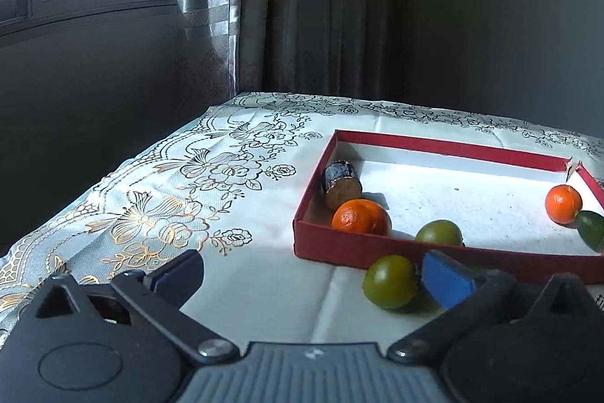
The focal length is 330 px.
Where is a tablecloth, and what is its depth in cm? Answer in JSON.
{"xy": [215, 202], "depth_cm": 29.9}
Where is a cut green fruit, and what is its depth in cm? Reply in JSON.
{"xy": [591, 227], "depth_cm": 22.7}
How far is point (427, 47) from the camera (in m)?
1.18
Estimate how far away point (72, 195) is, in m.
0.60
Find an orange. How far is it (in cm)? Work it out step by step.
Location: (360, 217)
Opposite edges: (333, 214), (388, 218)
Size in pixels = sqrt((388 - 333)^2 + (218 - 214)^2) = 55 px
Physical size ≈ 3.9 cm
Distance = focal length * physical size / size in pixels = 330 * 3.9 / 55 = 23.4 cm
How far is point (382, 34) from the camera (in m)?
1.10
